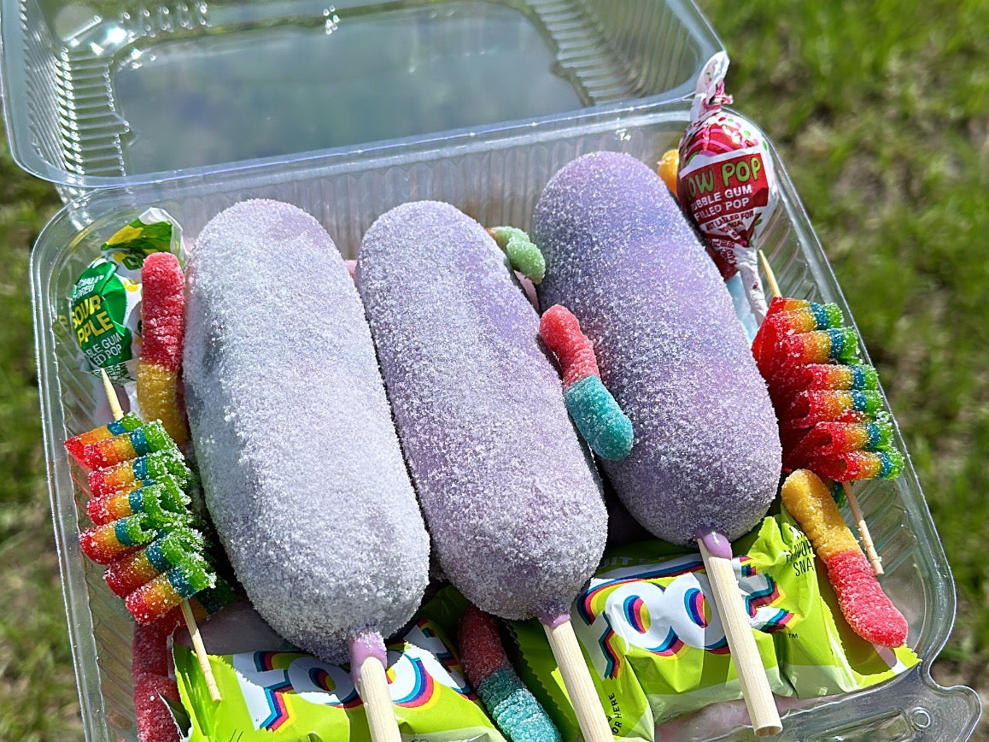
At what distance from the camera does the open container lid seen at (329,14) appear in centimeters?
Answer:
around 55.8 cm
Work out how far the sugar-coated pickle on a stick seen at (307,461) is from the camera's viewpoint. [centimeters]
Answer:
around 33.3 cm
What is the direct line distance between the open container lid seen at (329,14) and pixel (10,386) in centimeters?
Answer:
around 18.1 cm
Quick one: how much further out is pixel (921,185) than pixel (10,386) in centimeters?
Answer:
around 9.8 cm
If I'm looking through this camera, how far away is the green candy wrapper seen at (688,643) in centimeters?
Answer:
around 34.8 cm
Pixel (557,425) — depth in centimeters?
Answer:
around 35.2 cm
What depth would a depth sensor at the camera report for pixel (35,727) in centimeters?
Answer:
around 50.5 cm
